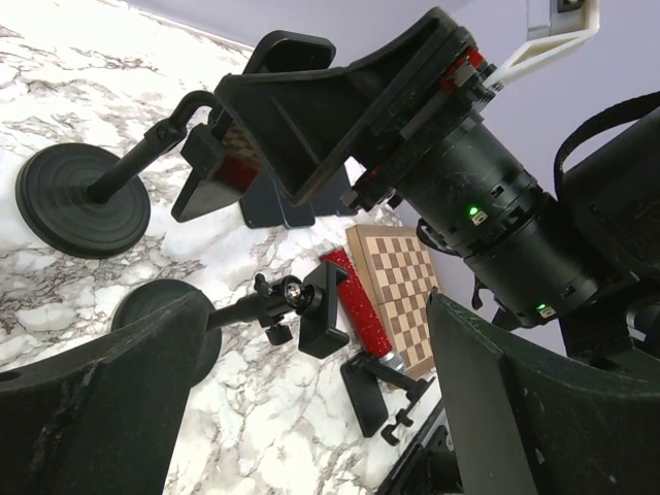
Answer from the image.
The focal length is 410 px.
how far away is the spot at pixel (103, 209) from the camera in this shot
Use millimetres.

374 millimetres

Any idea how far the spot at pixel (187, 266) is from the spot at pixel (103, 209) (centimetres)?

10 centimetres

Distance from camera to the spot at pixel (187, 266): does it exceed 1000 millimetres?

no

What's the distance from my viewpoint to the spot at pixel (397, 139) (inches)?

8 inches

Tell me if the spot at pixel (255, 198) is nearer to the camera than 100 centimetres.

yes

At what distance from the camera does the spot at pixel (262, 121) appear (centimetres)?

20 centimetres

